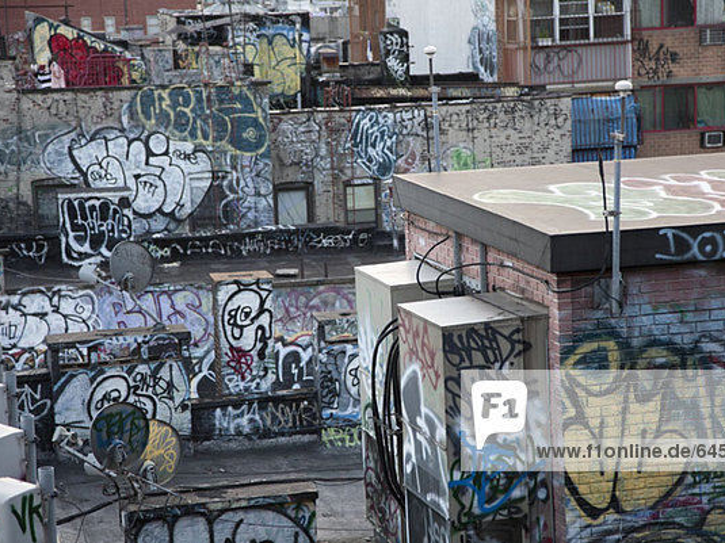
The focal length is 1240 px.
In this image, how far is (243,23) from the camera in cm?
3501

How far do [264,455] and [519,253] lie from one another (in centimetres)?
838

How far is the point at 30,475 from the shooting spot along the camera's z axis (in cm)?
1046

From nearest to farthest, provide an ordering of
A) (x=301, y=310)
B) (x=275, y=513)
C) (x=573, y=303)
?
(x=573, y=303)
(x=275, y=513)
(x=301, y=310)

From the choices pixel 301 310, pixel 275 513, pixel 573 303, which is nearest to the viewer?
pixel 573 303

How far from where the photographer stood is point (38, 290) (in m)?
20.0

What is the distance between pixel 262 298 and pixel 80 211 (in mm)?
4608

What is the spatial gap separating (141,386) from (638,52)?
979 inches

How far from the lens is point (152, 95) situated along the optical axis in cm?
2808

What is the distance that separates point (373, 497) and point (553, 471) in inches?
138

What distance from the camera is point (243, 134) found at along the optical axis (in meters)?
28.9

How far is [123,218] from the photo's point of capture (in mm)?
22431

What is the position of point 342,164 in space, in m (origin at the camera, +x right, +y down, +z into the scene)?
(-0.50, -2.63, 30.52)

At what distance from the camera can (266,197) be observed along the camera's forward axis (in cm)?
2958

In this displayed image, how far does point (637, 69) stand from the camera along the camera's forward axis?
37087 millimetres

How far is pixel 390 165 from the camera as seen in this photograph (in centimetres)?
3073

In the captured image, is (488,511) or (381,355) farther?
(381,355)

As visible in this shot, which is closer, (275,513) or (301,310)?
(275,513)

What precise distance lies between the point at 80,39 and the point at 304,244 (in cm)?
1195

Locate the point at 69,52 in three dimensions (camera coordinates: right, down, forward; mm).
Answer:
(-7976, -5982, 33978)

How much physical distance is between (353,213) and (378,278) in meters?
19.5

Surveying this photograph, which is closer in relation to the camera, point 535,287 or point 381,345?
point 535,287

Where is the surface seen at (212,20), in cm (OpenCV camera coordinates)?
(-447, -744, 3697)
